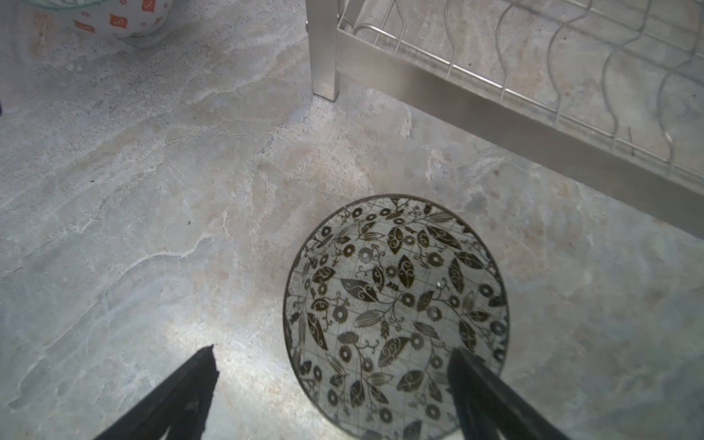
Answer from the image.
Q: Could you estimate how far the dish rack at (323, 50) is from the camera? No need to be exact.
A: 16 centimetres
Q: How far back from the lens is pixel (171, 160)? No need to be exact.
A: 19 centimetres
Q: What's the camera's distance to the dark floral bowl at (396, 312)? No need to be exact.
A: 18 centimetres
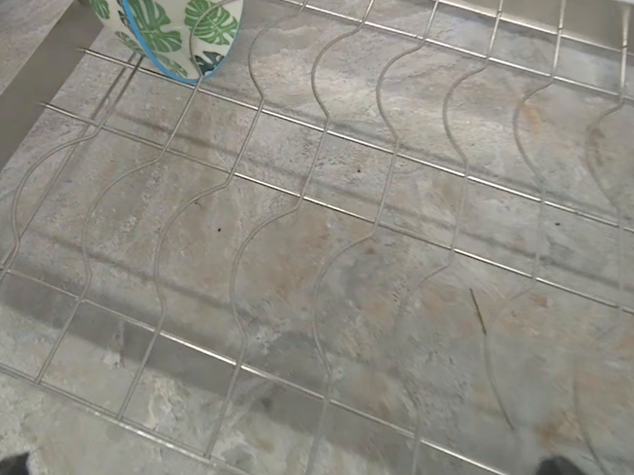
Q: Could you estimate how far pixel (4, 34) is from the camera? No need to be exact.
A: 34 centimetres
Q: How far back from the lens is pixel (53, 432)? No need to be exact.
A: 25 centimetres
Q: What's the camera's distance to pixel (202, 327)? No need to be exact.
A: 27 centimetres
